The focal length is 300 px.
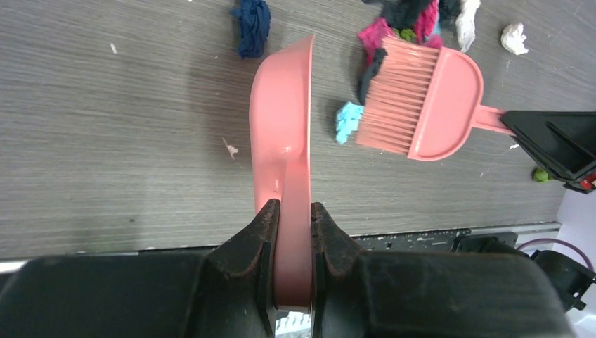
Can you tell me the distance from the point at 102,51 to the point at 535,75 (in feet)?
1.967

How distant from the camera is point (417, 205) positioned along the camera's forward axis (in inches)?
17.36

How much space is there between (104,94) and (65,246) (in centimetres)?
12.9

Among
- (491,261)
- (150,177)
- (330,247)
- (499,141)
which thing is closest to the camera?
(491,261)

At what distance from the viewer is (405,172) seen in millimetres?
409

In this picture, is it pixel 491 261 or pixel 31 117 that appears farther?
pixel 31 117

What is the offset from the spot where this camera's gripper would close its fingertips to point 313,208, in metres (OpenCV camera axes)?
(0.009, -0.002, -0.021)

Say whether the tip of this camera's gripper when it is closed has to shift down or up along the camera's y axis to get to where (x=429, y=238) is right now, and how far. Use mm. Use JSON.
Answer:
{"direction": "down", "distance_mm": 89}

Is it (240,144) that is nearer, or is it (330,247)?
(330,247)

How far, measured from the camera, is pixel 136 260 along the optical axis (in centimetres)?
3.4

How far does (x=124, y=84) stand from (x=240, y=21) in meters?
0.104

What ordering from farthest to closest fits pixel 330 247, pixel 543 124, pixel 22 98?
1. pixel 543 124
2. pixel 22 98
3. pixel 330 247

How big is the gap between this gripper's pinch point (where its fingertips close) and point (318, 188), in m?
0.201

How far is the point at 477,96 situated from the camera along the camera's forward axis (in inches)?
12.17

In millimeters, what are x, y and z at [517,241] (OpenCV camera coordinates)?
(462, 147, 631)

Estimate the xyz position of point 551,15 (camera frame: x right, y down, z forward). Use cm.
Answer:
(38.9, -23.8, 46.1)

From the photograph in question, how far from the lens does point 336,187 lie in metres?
0.360

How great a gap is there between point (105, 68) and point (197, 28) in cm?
7.6

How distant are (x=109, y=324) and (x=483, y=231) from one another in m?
0.641

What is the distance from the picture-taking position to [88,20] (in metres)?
0.211

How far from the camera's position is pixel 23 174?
21.9 centimetres

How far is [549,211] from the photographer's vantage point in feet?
2.190

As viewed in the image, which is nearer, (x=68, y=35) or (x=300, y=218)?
(x=300, y=218)

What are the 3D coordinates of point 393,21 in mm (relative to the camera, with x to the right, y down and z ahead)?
(105, -162, 328)

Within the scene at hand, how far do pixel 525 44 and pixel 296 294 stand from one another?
547mm

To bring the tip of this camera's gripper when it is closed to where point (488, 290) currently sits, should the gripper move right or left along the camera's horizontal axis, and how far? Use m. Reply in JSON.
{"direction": "right", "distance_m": 0.023}

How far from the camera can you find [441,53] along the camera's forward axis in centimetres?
31.4
